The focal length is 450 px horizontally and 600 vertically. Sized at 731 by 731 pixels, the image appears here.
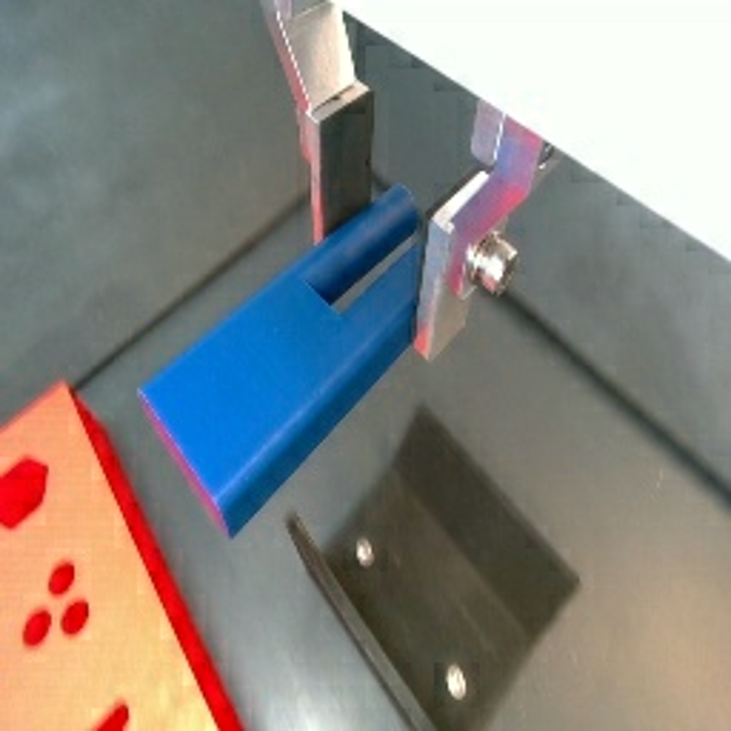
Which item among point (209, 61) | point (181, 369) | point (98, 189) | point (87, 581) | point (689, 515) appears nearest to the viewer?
point (181, 369)

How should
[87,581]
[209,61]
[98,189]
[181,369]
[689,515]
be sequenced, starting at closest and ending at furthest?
[181,369] < [87,581] < [689,515] < [98,189] < [209,61]

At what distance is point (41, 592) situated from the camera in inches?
9.58

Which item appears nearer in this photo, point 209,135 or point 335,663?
point 335,663

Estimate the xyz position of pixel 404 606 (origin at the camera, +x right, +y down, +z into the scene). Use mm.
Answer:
(28, 109, 271)

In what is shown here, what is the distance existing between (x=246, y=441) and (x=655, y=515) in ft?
0.971

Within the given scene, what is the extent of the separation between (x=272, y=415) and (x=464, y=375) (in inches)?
10.01

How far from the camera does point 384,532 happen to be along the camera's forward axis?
290 mm

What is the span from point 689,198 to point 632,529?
0.280 meters

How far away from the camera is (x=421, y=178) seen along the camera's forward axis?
1.319ft

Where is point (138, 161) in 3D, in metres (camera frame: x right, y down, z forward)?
(-0.176, -0.125, 0.357)

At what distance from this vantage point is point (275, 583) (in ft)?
0.943

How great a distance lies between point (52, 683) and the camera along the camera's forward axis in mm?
225

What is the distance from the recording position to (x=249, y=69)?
0.390 m

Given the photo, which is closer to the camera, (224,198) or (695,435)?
(695,435)

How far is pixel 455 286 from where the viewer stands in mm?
118

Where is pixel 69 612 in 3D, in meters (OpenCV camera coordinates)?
(-0.155, 0.099, 0.238)

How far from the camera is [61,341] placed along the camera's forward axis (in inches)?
13.51

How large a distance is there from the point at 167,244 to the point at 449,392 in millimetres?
248

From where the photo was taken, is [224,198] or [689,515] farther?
[224,198]

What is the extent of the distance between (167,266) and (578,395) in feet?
1.101

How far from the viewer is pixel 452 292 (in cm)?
11.9

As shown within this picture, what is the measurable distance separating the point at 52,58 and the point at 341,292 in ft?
1.053
